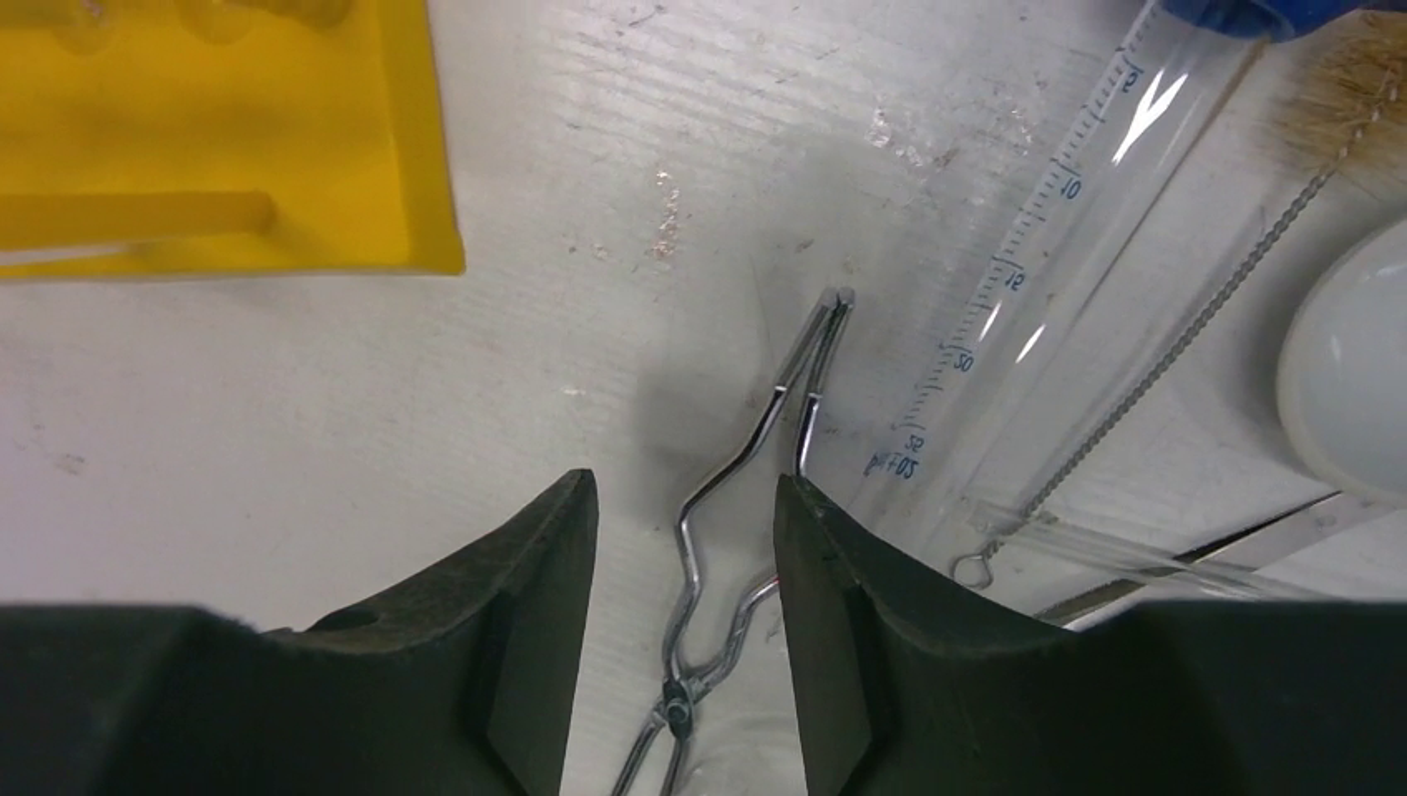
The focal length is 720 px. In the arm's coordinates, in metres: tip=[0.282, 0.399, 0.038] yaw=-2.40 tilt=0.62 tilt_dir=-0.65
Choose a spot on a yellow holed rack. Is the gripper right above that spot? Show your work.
Yellow holed rack: pixel (221, 128)
Where the gripper would land: (698, 445)
Error right in the picture ≈ -0.101 m
Error up in the picture ≈ 0.072 m
Picture right, in the arm's axes = (cos(yaw), sin(yaw)) = (cos(-2.40), sin(-2.40)) = (-0.737, -0.675)
Picture up, in the arm's axes = (-sin(yaw), cos(yaw)) = (0.675, -0.737)
Move = error right × picture right + error up × picture up = -0.101 × (-0.737, -0.675) + 0.072 × (0.675, -0.737) = (0.123, 0.015) m
Goal = tip + move = (0.282, 0.399) + (0.123, 0.015) = (0.405, 0.414) m
Length of the move = √(0.123² + 0.015²) = 0.124 m
Lined up (within 0.02 m)? 0.124 ≥ 0.02, so no
